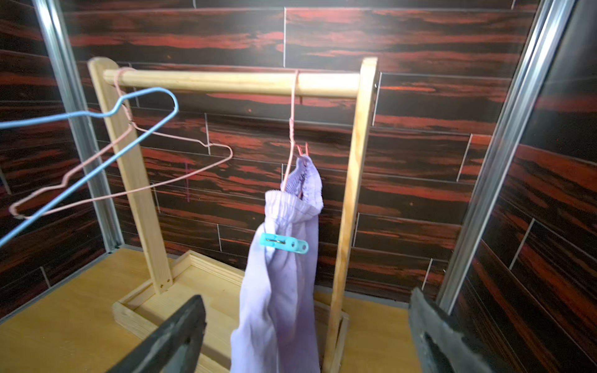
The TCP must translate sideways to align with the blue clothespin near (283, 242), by 23mm left.
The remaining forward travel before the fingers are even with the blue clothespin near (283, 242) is 116mm.
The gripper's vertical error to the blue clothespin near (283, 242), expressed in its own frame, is 68mm down.
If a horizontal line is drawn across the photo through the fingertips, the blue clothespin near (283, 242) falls above it.
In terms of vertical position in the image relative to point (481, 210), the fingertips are further down.
